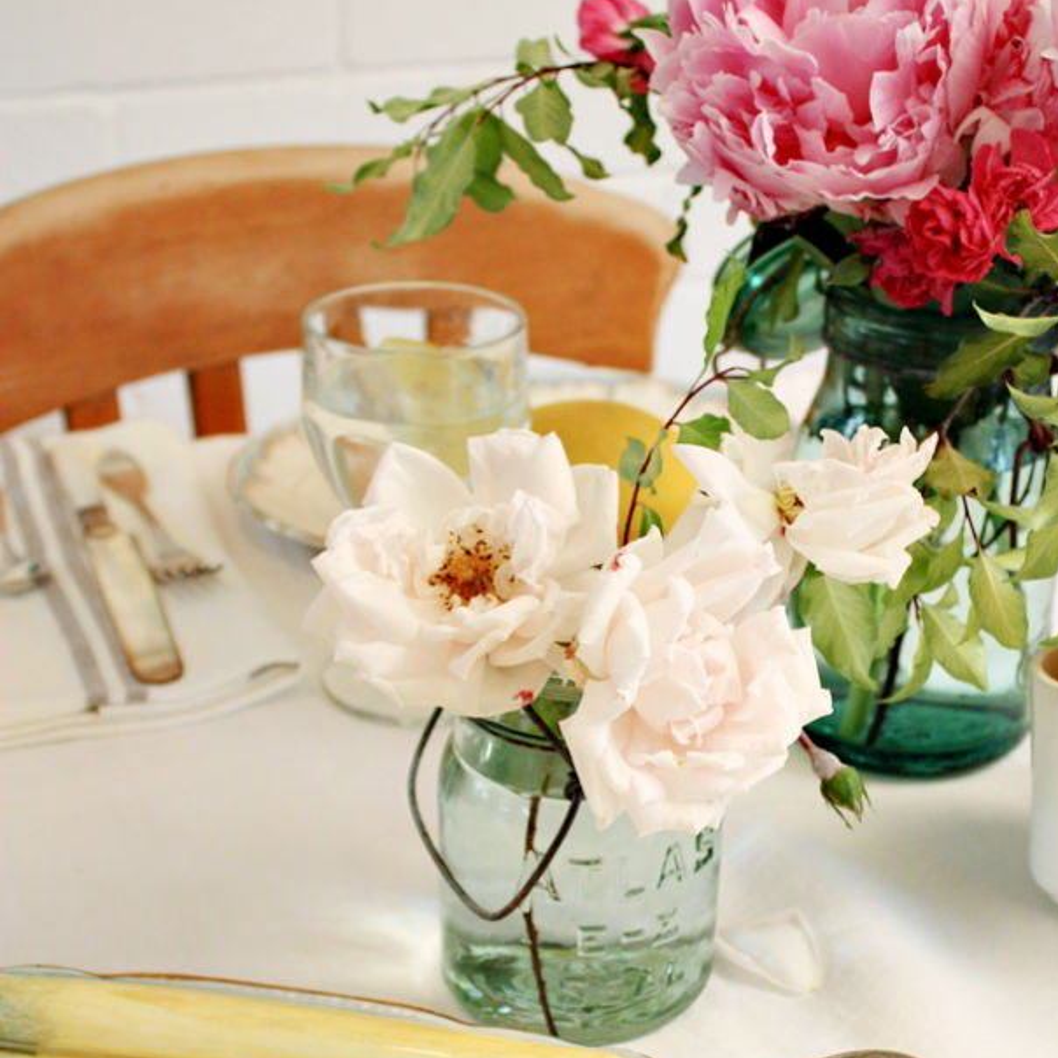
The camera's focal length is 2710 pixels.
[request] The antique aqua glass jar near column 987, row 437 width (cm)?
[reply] Approx. 8.3 centimeters
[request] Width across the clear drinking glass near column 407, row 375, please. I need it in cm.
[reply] Approx. 8.0 centimeters
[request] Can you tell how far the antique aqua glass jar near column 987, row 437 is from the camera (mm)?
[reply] Approx. 924 millimeters
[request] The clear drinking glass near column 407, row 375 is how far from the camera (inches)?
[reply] Approx. 41.8 inches
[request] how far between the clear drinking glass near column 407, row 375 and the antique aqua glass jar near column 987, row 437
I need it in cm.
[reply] Approx. 25.4 centimeters
